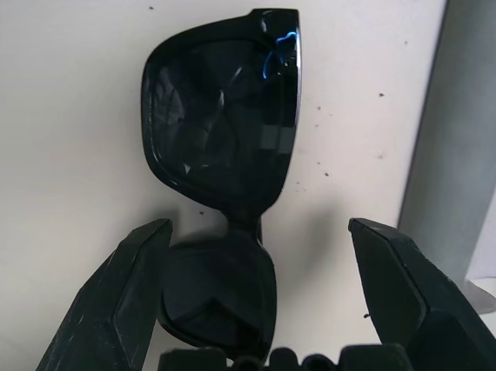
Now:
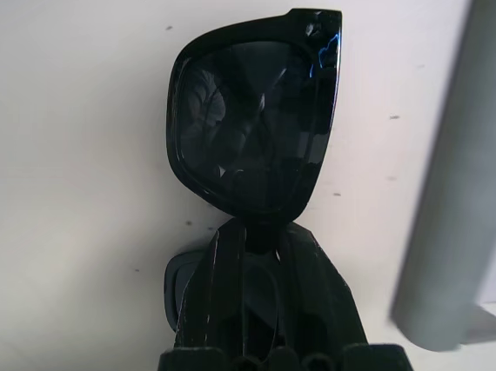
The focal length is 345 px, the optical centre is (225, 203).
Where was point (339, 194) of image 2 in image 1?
[327, 174]
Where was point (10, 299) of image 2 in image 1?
[3, 292]
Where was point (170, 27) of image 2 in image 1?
[150, 10]
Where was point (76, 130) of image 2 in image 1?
[61, 119]
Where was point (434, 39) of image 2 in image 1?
[416, 14]
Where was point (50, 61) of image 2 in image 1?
[31, 48]
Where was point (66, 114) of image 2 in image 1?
[50, 102]
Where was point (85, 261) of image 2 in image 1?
[78, 251]
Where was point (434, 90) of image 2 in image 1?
[418, 67]
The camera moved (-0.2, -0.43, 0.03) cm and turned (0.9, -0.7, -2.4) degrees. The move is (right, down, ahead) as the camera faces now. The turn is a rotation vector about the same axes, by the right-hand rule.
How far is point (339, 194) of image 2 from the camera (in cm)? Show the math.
Same point in image 1: (327, 174)
Lens distortion: small
With the camera's turn undone = (327, 174) rotated by (-0.9, 0.7, 2.4) degrees = (333, 184)
Parallax in y = 184 - 194 = -10 px
Pixels from centre = 184 - 203 = -19 px
Depth = (focal length · move down - pixels from centre · move ahead) / parallax = (345 · (-0.43) - (-19) · 0.03) / (-10) = (-148.35 - (-0.57)) / (-10) = -147.78 / (-10) = 14.8 cm
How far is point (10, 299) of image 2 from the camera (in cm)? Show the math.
Same point in image 1: (3, 292)
Lens distortion: small
With the camera's turn undone = (3, 292) rotated by (-0.9, 0.7, 2.4) degrees = (4, 288)
Parallax in y = 288 - 299 = -11 px
Pixels from centre = 288 - 203 = 85 px
Depth = (focal length · move down - pixels from centre · move ahead) / parallax = (345 · (-0.43) - 85 · 0.03) / (-11) = (-148.35 - 2.55) / (-11) = -150.9 / (-11) = 13.7 cm
